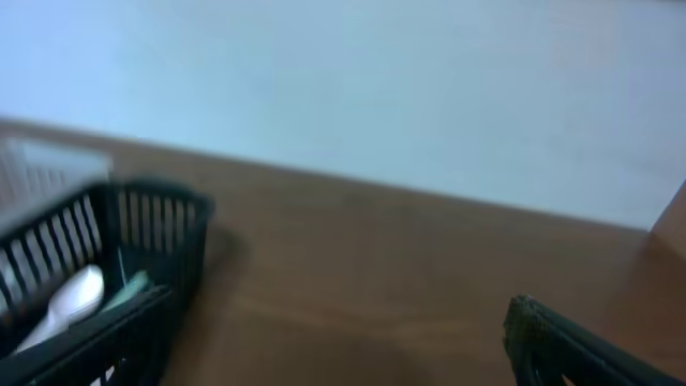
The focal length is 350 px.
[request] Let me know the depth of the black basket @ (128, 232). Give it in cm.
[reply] Looks like 35.8 centimeters.
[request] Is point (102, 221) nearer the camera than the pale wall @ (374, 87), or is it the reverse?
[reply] Point (102, 221) is the nearer one.
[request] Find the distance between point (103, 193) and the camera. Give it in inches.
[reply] It's about 13.3 inches away.
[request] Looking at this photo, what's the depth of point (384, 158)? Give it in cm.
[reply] Point (384, 158) sits about 60.4 centimeters away.
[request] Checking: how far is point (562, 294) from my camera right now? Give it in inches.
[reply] Depth: 17.0 inches.
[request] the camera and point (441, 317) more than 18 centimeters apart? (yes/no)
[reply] Yes.
